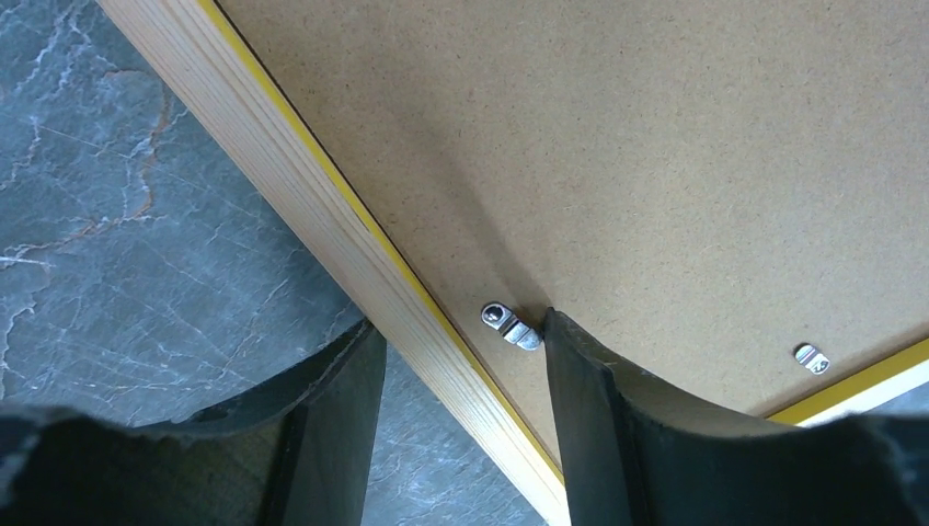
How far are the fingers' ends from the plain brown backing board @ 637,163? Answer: 0.069 meters
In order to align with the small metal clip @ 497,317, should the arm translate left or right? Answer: right
